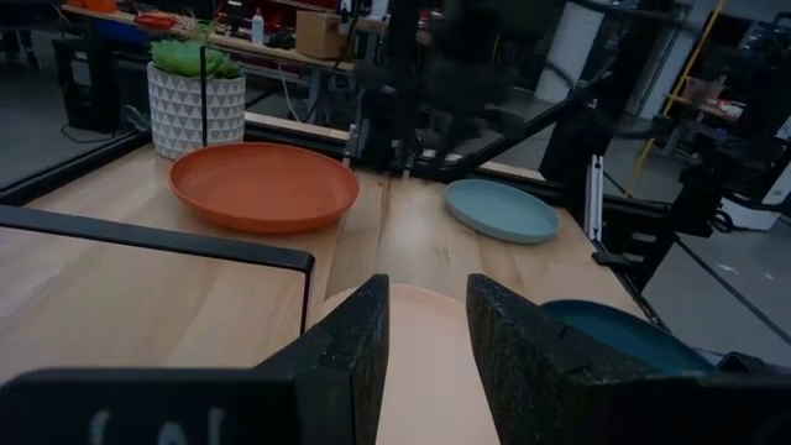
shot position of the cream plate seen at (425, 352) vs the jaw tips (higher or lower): lower
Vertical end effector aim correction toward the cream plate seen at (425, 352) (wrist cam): down
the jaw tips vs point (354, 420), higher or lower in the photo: higher
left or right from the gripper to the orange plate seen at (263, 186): left
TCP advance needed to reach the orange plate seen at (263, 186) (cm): 39.0
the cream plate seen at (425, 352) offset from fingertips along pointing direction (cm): 21.4
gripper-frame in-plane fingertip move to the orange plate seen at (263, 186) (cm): 18.0 to the left; 6.7 down
